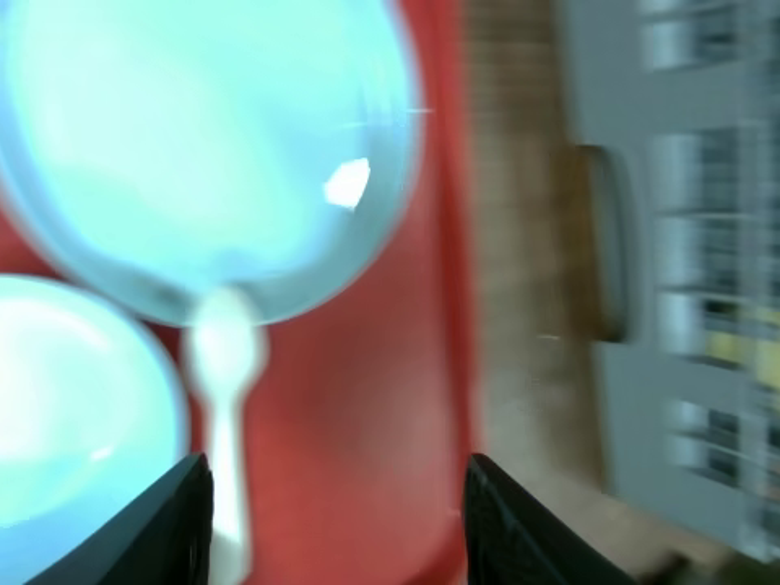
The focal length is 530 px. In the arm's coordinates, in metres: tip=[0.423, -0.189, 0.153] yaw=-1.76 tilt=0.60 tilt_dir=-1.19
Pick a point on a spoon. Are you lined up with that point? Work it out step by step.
Spoon: at (223, 338)
Going straight down, the gripper lands at: (163, 327)
Offset right in the image ≈ 0.020 m
Offset up in the image ≈ -0.002 m
Image right, in the arm's axes = (cos(yaw), sin(yaw)) = (cos(-1.76), sin(-1.76)) = (-0.188, -0.982)
Image up, in the arm's axes = (-sin(yaw), cos(yaw)) = (0.982, -0.188)
Move = offset right · image right + offset up · image up = 0.020 · (-0.188, -0.982) + (-0.002) · (0.982, -0.188) = (-0.006, -0.019) m
Goal = tip + move = (0.423, -0.189) + (-0.006, -0.019) = (0.417, -0.208) m
Distance to move = √((-0.006)² + (-0.019)²) = 0.01992 m
Lined up (within 0.02 m)? 0.01992 < 0.02, so yes
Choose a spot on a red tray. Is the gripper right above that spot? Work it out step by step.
Red tray: at (361, 407)
Going straight down, the gripper lands at: (163, 327)
Offset right in the image ≈ 0.108 m
Offset up in the image ≈ -0.059 m
Image right, in the arm's axes = (cos(yaw), sin(yaw)) = (cos(-1.76), sin(-1.76)) = (-0.188, -0.982)
Image up, in the arm's axes = (-sin(yaw), cos(yaw)) = (0.982, -0.188)
Move = offset right · image right + offset up · image up = 0.108 · (-0.188, -0.982) + (-0.059) · (0.982, -0.188) = (-0.078, -0.095) m
Goal = tip + move = (0.423, -0.189) + (-0.078, -0.095) = (0.345, -0.284) m
Distance to move = √((-0.078)² + (-0.095)²) = 0.123 m
Lined up (within 0.02 m)? 0.123 ≥ 0.02, so no
